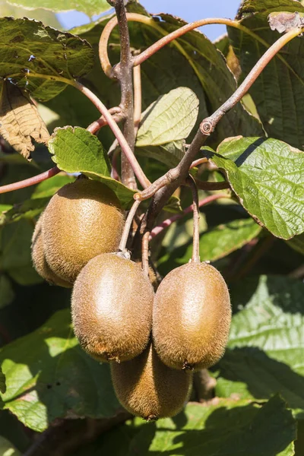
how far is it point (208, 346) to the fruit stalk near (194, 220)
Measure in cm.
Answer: 9.0 centimeters
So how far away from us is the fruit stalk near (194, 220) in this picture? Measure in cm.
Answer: 64.0 centimeters
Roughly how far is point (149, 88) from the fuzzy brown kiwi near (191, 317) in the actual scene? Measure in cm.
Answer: 30.9 centimeters
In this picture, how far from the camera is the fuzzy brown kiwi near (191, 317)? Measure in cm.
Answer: 59.4 centimeters
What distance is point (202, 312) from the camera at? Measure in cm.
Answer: 59.5 centimeters
